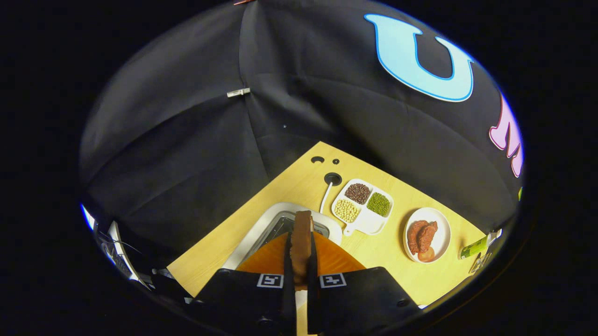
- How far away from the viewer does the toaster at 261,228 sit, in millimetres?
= 195
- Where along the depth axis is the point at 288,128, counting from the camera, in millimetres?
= 701
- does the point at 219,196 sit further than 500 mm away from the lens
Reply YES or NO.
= YES
